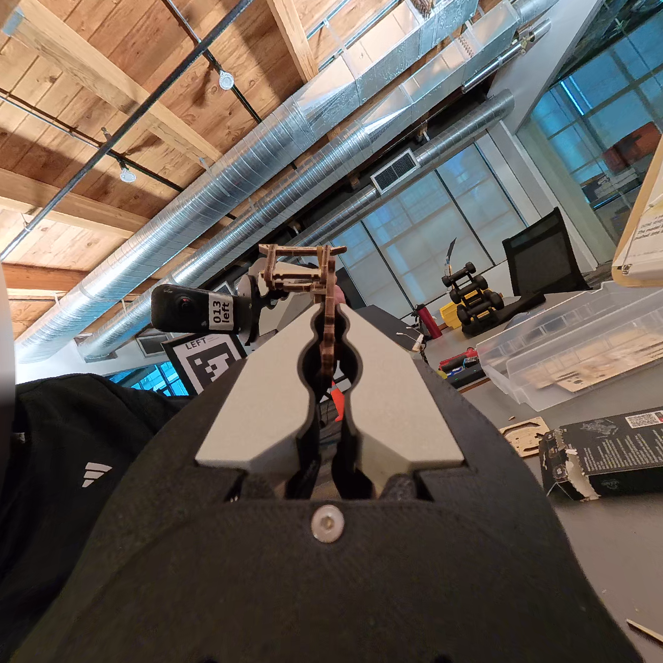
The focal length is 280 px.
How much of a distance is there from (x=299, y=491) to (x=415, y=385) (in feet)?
1.237

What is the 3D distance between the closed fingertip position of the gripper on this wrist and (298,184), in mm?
3604

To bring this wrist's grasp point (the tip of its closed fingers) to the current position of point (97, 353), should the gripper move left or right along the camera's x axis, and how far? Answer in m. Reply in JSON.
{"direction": "left", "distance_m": 3.771}

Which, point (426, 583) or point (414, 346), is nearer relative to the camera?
point (426, 583)

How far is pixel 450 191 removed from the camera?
16.108 feet

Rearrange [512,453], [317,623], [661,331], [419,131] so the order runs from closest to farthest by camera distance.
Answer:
1. [317,623]
2. [512,453]
3. [661,331]
4. [419,131]

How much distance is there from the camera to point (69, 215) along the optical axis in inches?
98.53

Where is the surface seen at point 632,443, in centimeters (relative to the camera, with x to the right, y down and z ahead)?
(30.4, 11.4, 28.1)

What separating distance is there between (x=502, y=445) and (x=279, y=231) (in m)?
5.019

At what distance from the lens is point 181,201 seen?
2873 millimetres

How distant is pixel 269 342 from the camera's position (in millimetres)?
102

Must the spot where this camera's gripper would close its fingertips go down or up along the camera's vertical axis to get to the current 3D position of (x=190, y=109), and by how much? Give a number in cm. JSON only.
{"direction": "up", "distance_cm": 201.9}

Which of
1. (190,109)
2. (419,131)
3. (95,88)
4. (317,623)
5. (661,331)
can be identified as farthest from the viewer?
(419,131)

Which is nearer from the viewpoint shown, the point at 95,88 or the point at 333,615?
the point at 333,615

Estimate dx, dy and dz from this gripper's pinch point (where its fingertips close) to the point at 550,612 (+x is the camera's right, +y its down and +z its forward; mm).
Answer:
(31, 55, -112)

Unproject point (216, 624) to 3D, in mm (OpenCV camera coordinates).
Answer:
(-16, 41, 39)

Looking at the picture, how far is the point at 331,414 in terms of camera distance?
4473 mm

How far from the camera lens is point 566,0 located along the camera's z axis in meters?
2.663

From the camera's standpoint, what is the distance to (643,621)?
0.612 ft

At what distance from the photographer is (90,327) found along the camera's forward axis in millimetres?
4533

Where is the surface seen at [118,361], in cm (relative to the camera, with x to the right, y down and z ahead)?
(-367.4, 52.1, 480.1)

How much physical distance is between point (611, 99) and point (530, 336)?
5.962 m

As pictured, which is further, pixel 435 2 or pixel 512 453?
pixel 435 2

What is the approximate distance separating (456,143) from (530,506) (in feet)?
17.575

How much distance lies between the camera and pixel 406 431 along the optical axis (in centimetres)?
7.0

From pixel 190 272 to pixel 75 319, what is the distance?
4.907ft

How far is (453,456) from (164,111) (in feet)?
10.729
